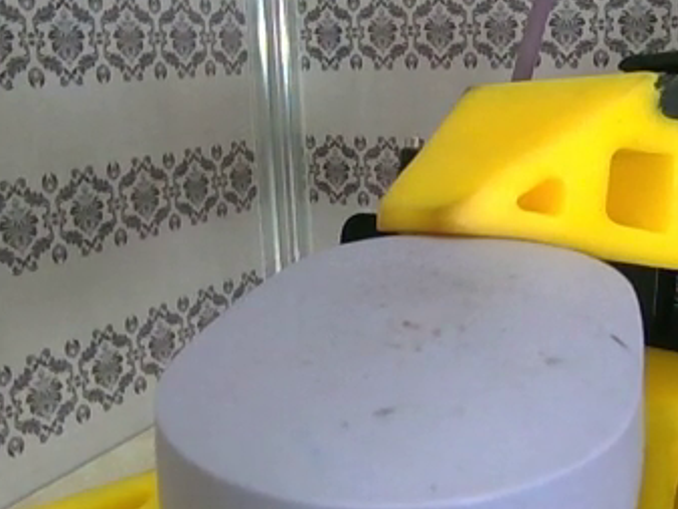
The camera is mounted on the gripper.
Please tell me the depth of the point at <304, 214> as seen from the camera. Use mm.
=> 835 millimeters
Please verify whether the lens is less than 200 millimeters from the point at <660, 91>. Yes or no?
=> Yes
What's the distance from my viewpoint to the point at <421, 357> in mm?
=> 62 millimeters
